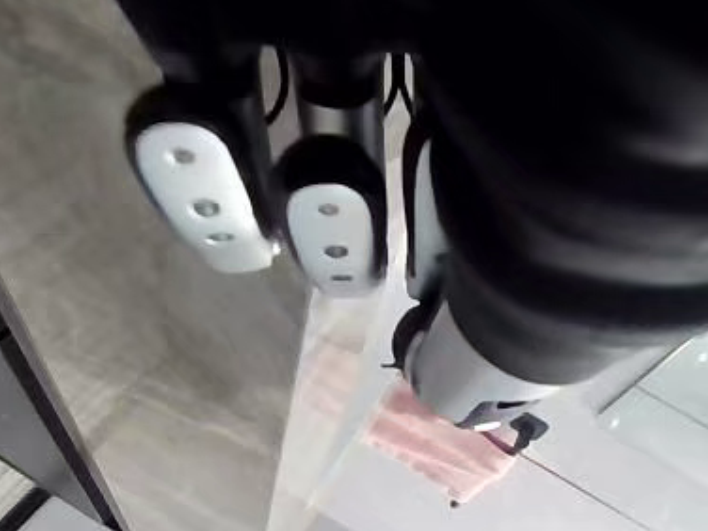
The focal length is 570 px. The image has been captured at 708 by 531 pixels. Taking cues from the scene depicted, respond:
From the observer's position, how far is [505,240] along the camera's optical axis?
0.221 feet

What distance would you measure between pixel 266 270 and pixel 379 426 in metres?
0.929

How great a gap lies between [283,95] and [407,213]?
50 millimetres

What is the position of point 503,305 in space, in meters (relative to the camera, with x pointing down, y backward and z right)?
(0.005, -0.073, 0.020)

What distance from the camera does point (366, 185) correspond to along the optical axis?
9.1 centimetres

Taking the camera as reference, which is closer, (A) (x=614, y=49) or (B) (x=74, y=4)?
(A) (x=614, y=49)

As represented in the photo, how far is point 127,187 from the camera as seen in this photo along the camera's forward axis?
0.164 m

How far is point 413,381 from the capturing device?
0.431ft

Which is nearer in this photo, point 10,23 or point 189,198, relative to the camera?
point 189,198

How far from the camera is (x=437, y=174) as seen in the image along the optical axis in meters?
0.073

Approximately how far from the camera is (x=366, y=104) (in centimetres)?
9.5

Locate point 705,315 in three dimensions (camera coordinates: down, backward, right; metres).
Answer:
(0.006, -0.064, 0.043)

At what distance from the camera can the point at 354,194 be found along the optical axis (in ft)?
0.300

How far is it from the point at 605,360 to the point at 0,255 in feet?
0.776

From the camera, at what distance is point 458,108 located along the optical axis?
0.063 m

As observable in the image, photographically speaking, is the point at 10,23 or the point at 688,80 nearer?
the point at 688,80

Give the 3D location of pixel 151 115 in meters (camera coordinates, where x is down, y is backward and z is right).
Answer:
(-0.020, -0.083, -0.027)

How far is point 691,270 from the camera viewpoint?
0.197 feet

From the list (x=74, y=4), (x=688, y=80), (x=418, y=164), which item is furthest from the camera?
(x=74, y=4)

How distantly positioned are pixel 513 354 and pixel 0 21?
13.7cm

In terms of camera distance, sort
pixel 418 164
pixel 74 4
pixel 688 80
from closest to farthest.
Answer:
1. pixel 688 80
2. pixel 418 164
3. pixel 74 4

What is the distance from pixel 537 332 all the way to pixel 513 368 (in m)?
0.016

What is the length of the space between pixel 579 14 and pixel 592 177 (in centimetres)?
1.5
